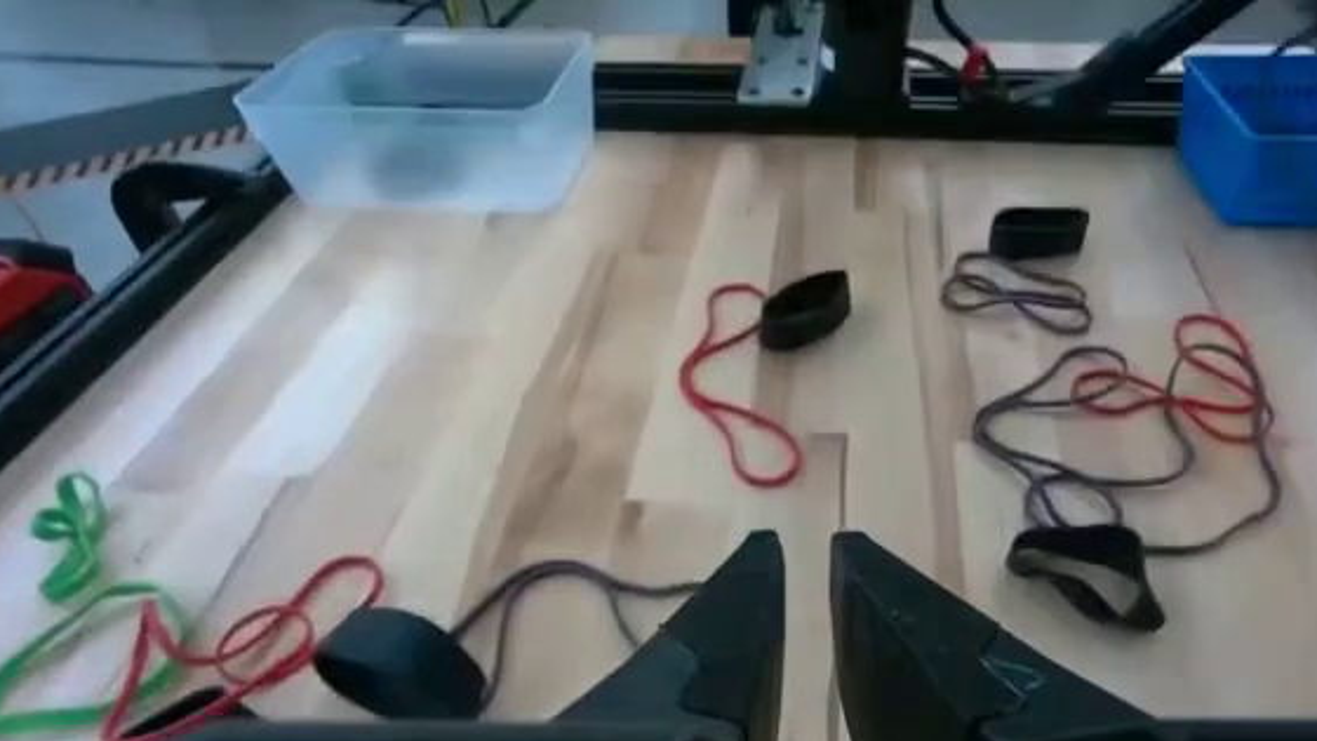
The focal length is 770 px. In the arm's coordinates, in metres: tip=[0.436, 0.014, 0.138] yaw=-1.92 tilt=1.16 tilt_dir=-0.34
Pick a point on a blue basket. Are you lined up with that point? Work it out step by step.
Blue basket: at (1287, 142)
Where the gripper would land, going straight down: below the picture
Gap right in the picture: about 0.265 m
Gap up in the picture: about 0.312 m
Picture right, in the arm's axes = (cos(yaw), sin(yaw)) = (cos(-1.92), sin(-1.92)) = (-0.342, -0.940)
Picture up, in the arm's axes = (-sin(yaw), cos(yaw)) = (0.940, -0.342)
Move = gap right * picture right + gap up * picture up = 0.265 * (-0.342, -0.940) + 0.312 * (0.940, -0.342) = (0.203, -0.356) m
New position = tip + move = (0.436, 0.014) + (0.203, -0.356) = (0.639, -0.342) m
Distance to move = sqrt(0.203^2 + (-0.356)^2) = 0.410 m
Lined up (within 0.02 m)? 0.410 >= 0.02, so no
